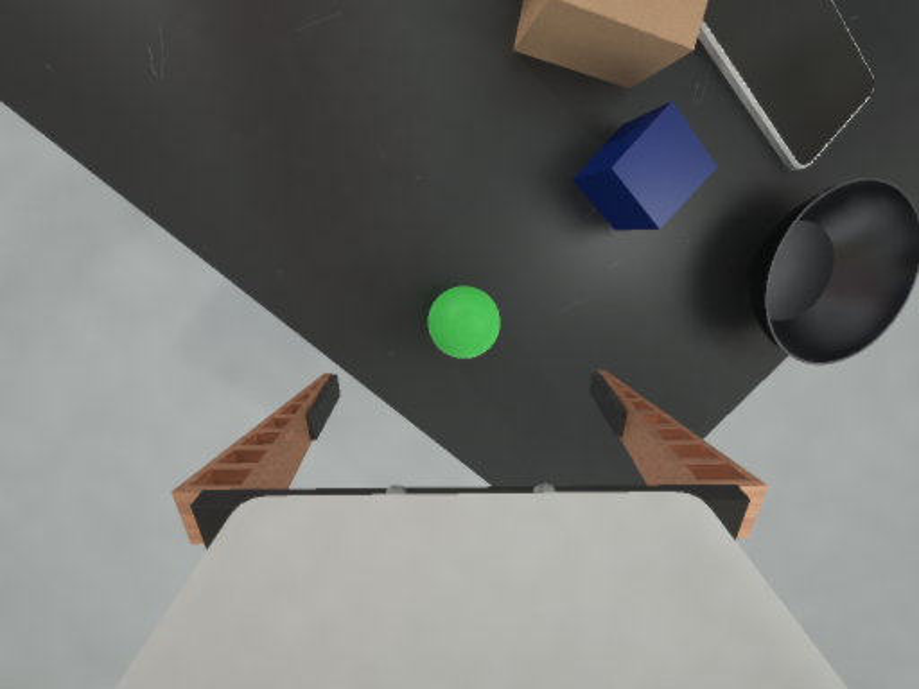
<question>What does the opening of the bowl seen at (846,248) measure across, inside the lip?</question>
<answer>0.116 m</answer>
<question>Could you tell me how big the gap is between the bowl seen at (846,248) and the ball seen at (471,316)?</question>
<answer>0.169 m</answer>
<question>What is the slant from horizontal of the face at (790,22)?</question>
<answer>0°</answer>
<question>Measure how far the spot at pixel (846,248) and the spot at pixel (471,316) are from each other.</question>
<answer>0.289 m</answer>
